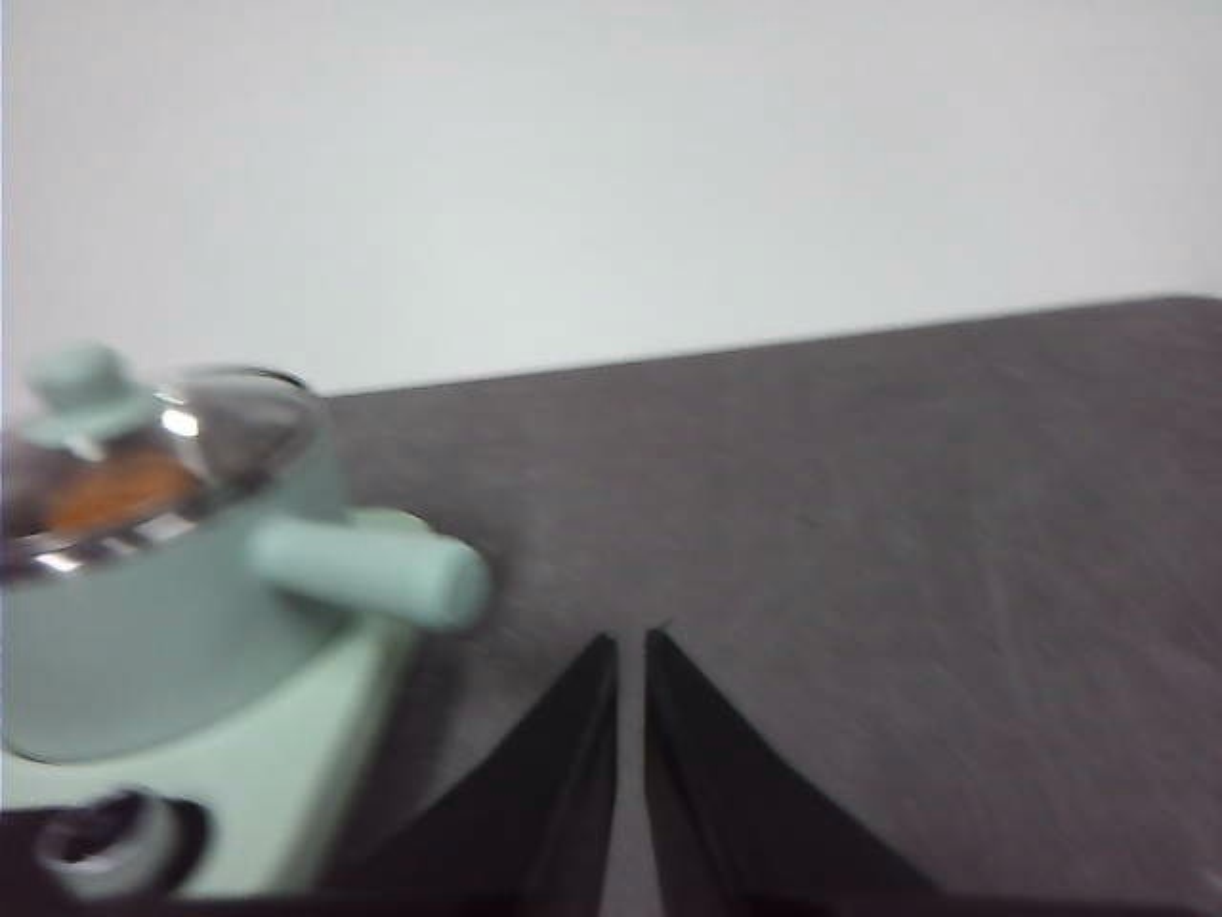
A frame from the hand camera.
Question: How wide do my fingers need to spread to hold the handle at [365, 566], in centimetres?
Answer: roughly 2.9 centimetres

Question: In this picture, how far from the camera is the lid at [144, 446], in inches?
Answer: roughly 13.1 inches

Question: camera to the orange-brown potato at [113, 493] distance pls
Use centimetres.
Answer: roughly 32.6 centimetres

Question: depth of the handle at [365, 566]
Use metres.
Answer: roughly 0.294 metres

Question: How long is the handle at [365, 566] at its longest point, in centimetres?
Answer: roughly 9.0 centimetres

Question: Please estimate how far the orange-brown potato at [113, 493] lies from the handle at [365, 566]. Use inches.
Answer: roughly 4.4 inches

